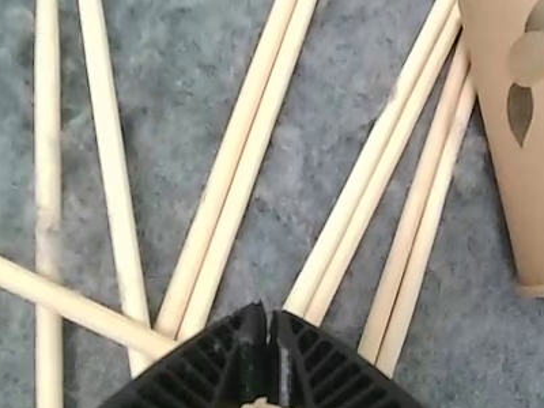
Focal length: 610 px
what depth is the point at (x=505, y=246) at about 0.189 m
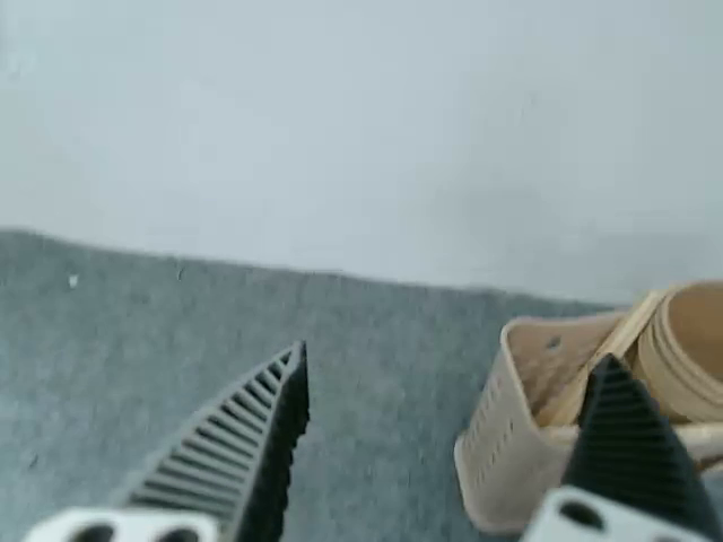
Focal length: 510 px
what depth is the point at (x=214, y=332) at about 0.424 m
